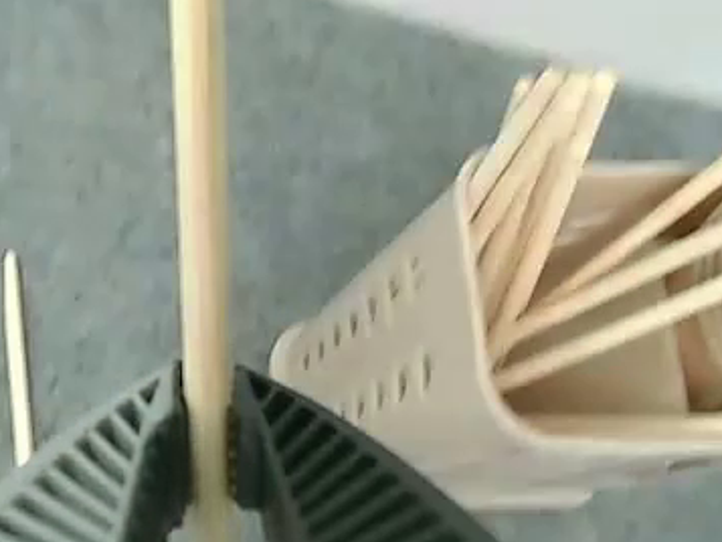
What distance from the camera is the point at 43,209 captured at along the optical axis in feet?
1.137

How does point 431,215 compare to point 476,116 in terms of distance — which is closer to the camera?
point 431,215

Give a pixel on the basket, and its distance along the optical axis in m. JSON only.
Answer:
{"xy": [411, 363], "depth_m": 0.251}

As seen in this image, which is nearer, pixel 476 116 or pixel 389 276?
pixel 389 276

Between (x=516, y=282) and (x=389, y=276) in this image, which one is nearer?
(x=516, y=282)

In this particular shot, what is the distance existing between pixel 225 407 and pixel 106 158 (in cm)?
27.0

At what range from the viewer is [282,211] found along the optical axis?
388 mm

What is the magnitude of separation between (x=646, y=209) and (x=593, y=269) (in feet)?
0.075

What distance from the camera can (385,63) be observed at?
435mm

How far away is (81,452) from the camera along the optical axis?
0.345 feet

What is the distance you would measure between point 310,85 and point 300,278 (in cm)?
9.4

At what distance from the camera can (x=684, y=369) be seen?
26.5 centimetres

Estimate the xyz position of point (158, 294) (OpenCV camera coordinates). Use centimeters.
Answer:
(-7.9, 0.9, 35.4)

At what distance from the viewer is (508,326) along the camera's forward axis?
255 mm

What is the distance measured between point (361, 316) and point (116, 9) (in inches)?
7.63

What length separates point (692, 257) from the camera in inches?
10.01

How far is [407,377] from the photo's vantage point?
0.254m

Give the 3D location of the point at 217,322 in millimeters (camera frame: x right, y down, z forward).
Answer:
(-17, 6, 110)
